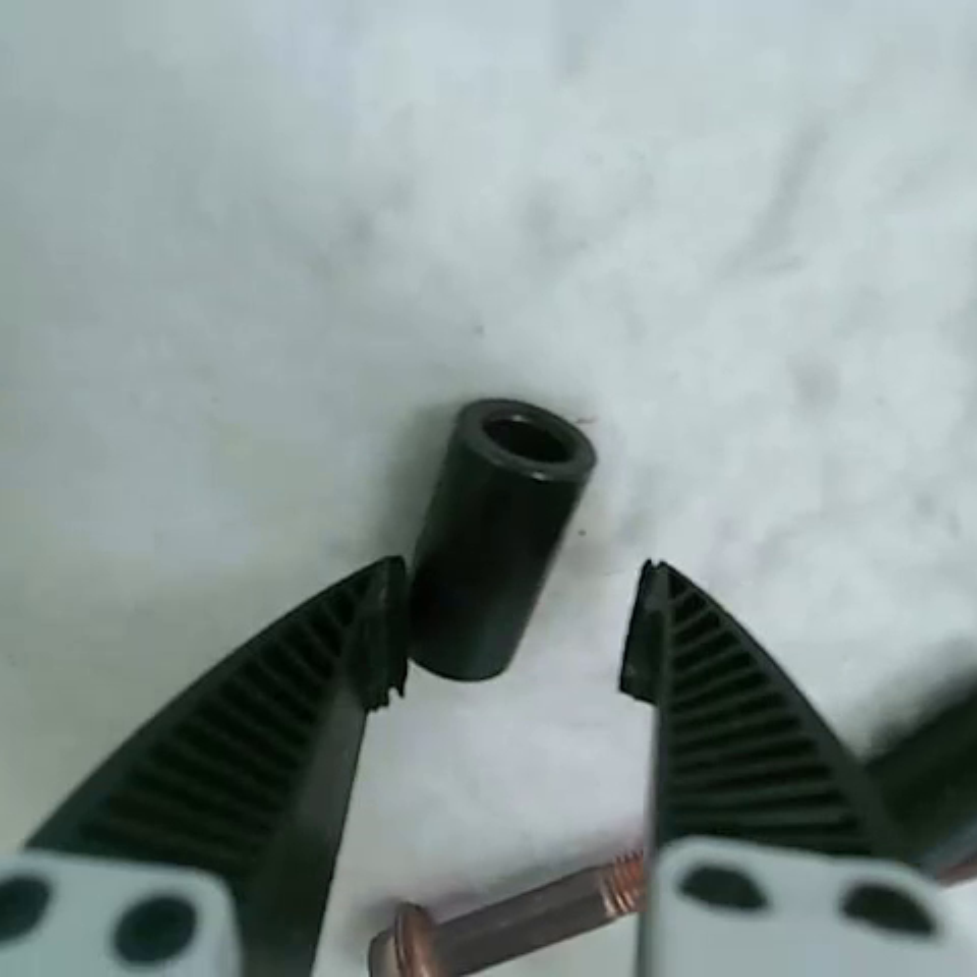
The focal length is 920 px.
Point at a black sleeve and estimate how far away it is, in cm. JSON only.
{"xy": [497, 534], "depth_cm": 12.4}
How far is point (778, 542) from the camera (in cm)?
14.3
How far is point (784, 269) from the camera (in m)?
0.123
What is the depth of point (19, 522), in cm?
13.6
